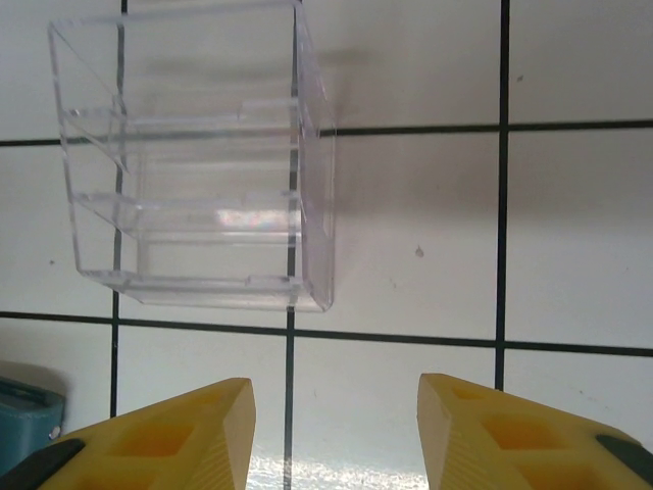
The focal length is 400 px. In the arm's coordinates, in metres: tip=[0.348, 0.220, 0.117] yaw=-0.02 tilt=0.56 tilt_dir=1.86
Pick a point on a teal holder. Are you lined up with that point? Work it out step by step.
Teal holder: pixel (26, 417)
Going straight down, the gripper lands at: (373, 334)
Error right in the image: about -0.177 m
Error up in the image: about -0.041 m
Image right, in the arm's axes = (cos(yaw), sin(yaw)) = (cos(-0.02), sin(-0.02)) = (1.000, -0.020)
Image up, in the arm's axes = (-sin(yaw), cos(yaw)) = (0.020, 1.000)
Move = error right * image right + error up * image up = -0.177 * (1.000, -0.020) + (-0.041) * (0.020, 1.000) = (-0.178, -0.037) m
New position = tip + move = (0.348, 0.220) + (-0.178, -0.037) = (0.170, 0.183) m
Distance to move = sqrt((-0.178)^2 + (-0.037)^2) = 0.182 m
Lined up (within 0.02 m)? 0.182 >= 0.02, so no
